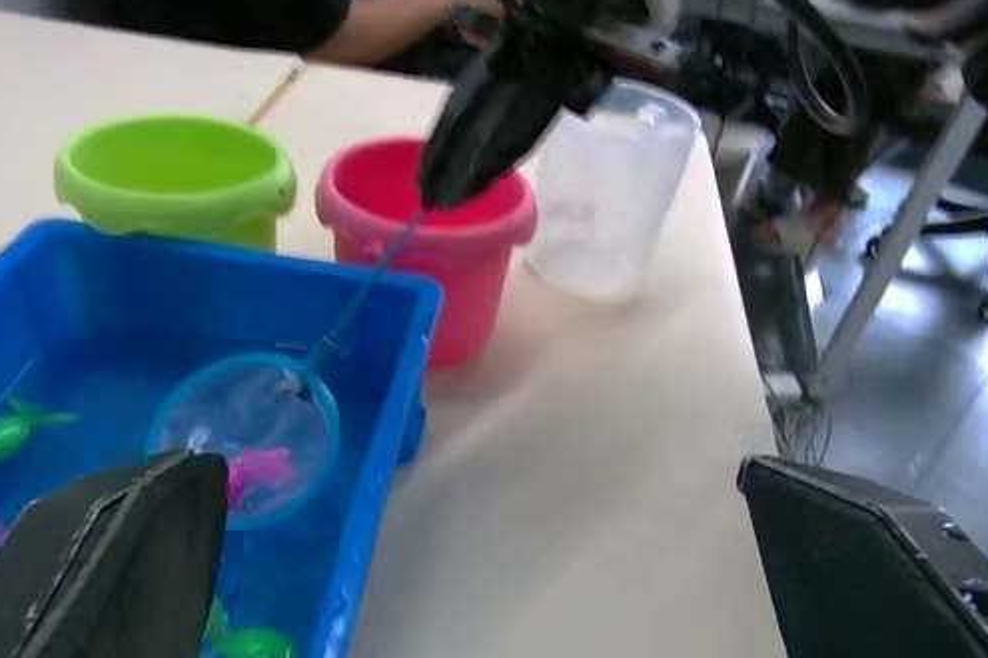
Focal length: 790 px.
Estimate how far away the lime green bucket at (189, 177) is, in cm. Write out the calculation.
Physical span ~ 10.6 cm
Edge pixels: (56, 165), (296, 188)
Apparent span = sqrt((296 - 56)**2 + (188 - 165)**2) = 241 px
Distance from the camera = focal length * physical span / apparent span = 790 * 10.6 / 241 = 34.7 cm
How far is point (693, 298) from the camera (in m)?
0.512
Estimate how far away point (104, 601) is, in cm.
6.4
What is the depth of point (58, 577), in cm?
6.4
